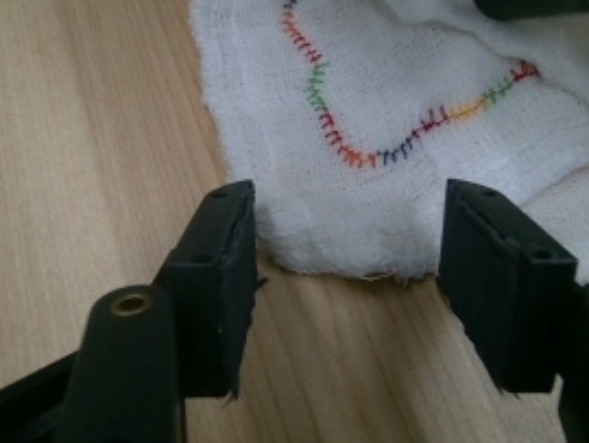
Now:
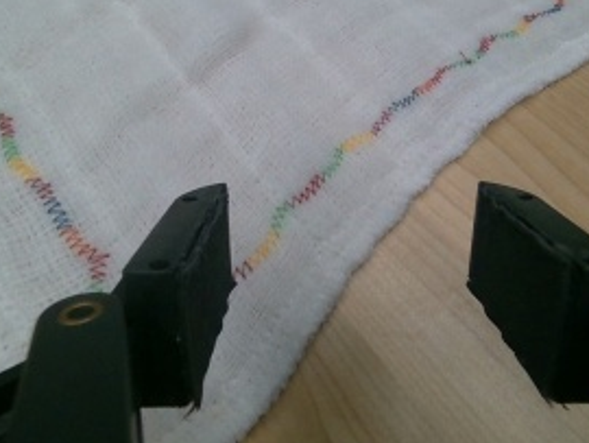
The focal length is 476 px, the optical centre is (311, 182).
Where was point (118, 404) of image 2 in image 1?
on the gripper
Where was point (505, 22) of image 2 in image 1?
out of view
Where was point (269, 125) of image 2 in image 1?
hidden
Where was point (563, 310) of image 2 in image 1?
on the gripper
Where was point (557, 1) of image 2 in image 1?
out of view
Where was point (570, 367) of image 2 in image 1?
on the gripper
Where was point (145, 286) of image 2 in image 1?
on the gripper
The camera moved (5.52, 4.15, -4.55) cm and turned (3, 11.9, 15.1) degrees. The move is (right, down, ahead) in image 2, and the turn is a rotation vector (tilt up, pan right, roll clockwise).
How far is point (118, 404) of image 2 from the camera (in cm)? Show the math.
Match in image 1: it moves with the camera, so can't triangulate
Depth ~ 4.9 cm
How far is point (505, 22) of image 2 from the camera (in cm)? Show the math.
Match in image 1: out of view, so can't triangulate
Depth ~ 20.9 cm
